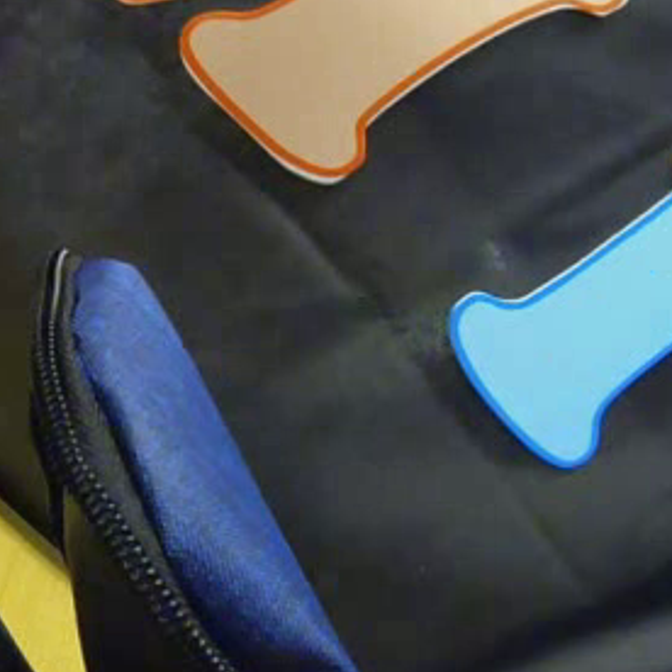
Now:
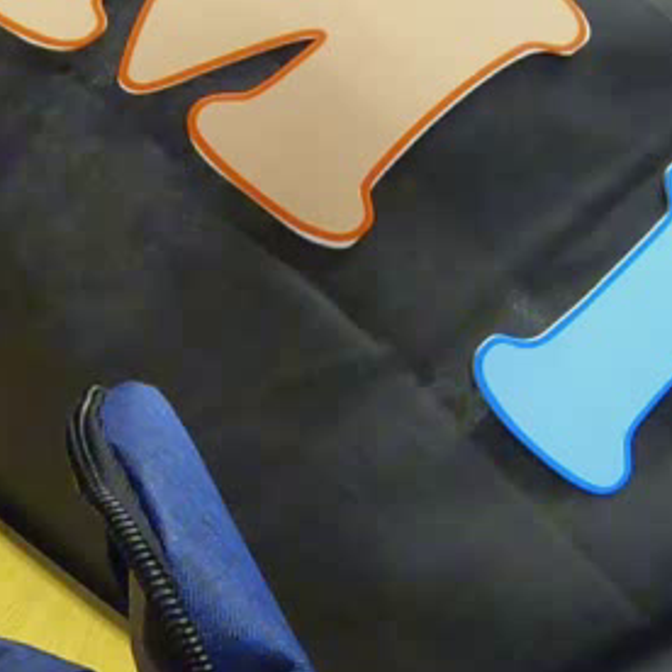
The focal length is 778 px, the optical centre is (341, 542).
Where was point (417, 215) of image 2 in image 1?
[412, 157]
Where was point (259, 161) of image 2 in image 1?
[251, 86]
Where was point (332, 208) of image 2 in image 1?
[322, 142]
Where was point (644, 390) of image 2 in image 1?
[621, 367]
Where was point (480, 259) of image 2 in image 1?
[472, 211]
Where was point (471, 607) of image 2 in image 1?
[409, 570]
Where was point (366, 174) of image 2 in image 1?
[364, 110]
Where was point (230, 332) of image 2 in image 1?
[193, 260]
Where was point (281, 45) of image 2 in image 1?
out of view
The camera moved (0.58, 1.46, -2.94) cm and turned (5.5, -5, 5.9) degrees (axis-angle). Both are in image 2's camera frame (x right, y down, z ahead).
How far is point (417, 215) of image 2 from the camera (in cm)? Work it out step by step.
Same point in image 1: (412, 157)
Lens distortion: too large to triangulate
Depth by eye ≈ 50.6 cm
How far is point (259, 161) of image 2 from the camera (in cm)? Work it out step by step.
Same point in image 1: (251, 86)
Lens distortion: too large to triangulate
Depth by eye ≈ 48.3 cm
